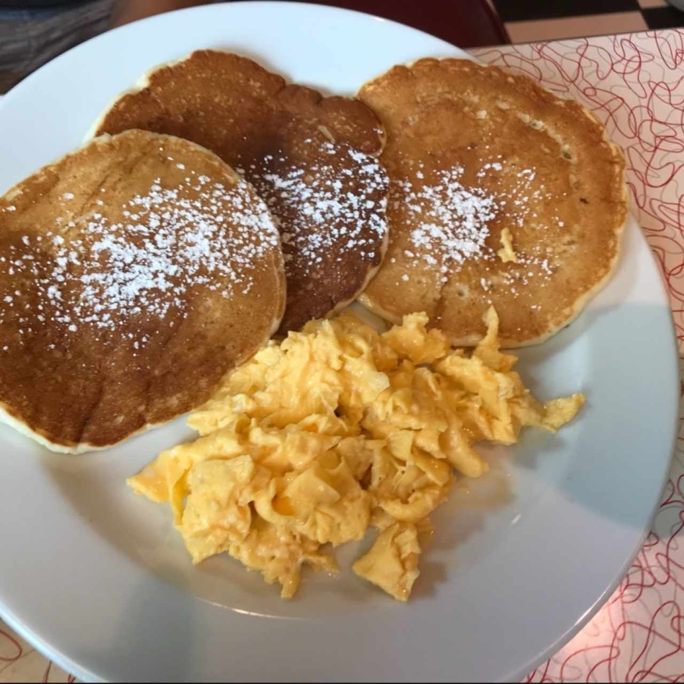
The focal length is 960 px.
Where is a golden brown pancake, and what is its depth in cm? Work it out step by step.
Position in the image: (280, 165)
Edges: (176, 62), (379, 263)
Size in the image = √((379 - 176)² + (263 - 62)²) = 286 px
Physical size ≈ 11.3 cm
Depth = focal length × physical size / size in the image = 960 × 11.3 / 286 = 37.9 cm
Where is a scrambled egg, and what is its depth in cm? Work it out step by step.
Position in the image: (342, 449)
Edges: (175, 510), (578, 394)
Size in the image = √((578 - 175)² + (510 - 394)²) = 419 px
Physical size ≈ 14.7 cm
Depth = focal length × physical size / size in the image = 960 × 14.7 / 419 = 33.7 cm
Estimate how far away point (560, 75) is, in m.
0.449
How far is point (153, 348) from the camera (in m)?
0.350
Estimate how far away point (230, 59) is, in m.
0.392
